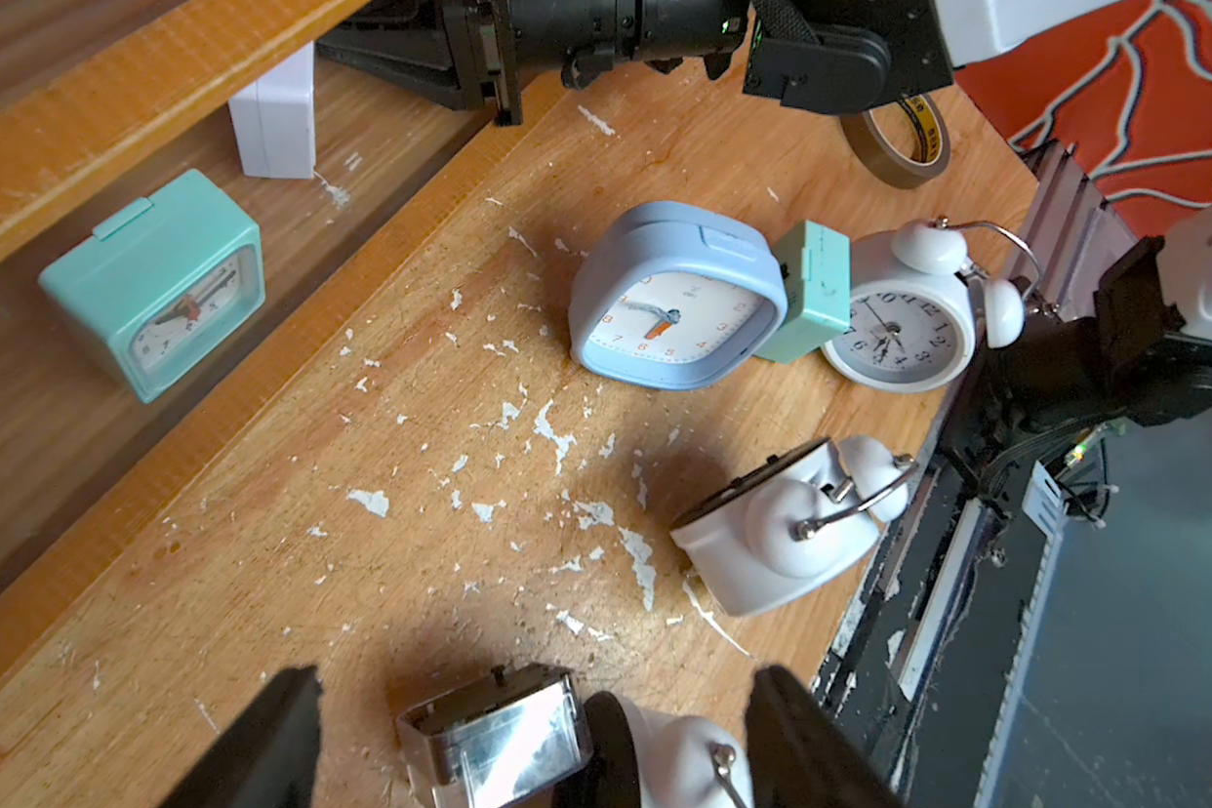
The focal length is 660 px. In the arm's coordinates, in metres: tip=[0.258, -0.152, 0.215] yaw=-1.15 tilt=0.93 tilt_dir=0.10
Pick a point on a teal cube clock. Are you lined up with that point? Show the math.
Teal cube clock: at (159, 284)
Spot straight below the gripper: (334, 645)
Gap right in the image ≈ -0.075 m
Gap up in the image ≈ 0.101 m
Image right, in the arm's axes = (cos(yaw), sin(yaw)) = (cos(-1.15), sin(-1.15)) = (0.408, -0.913)
Image up, in the arm's axes = (-sin(yaw), cos(yaw)) = (0.913, 0.408)
Move = gap right * image right + gap up * image up = -0.075 * (0.408, -0.913) + 0.101 * (0.913, 0.408) = (0.062, 0.110) m
Target = tip + move = (0.258, -0.152) + (0.062, 0.110) = (0.320, -0.042) m
Distance to move = sqrt(0.062^2 + 0.110^2) = 0.126 m
Lined up (within 0.02 m)? 0.126 >= 0.02, so no
